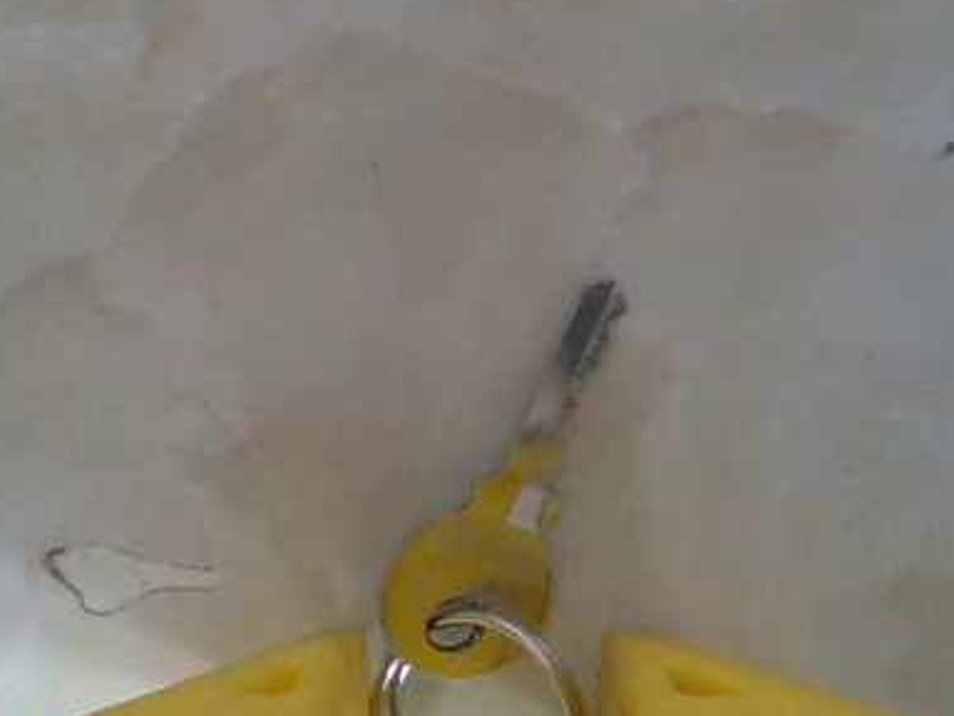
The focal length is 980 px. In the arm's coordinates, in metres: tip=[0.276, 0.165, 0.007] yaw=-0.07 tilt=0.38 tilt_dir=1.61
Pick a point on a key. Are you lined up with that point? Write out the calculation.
Key: pixel (508, 538)
Going straight down, the gripper lands at: (489, 680)
Error right in the image ≈ 0.002 m
Error up in the image ≈ 0.014 m
Image right, in the arm's axes = (cos(yaw), sin(yaw)) = (cos(-0.07), sin(-0.07)) = (0.998, -0.070)
Image up, in the arm's axes = (-sin(yaw), cos(yaw)) = (0.070, 0.998)
Move = error right × image right + error up × image up = 0.002 × (0.998, -0.070) + 0.014 × (0.070, 0.998) = (0.003, 0.014) m
Goal = tip + move = (0.276, 0.165) + (0.003, 0.014) = (0.279, 0.179) m
Length of the move = √(0.003² + 0.014²) = 0.014 m
Lined up (within 0.02 m)? 0.014 < 0.02, so yes
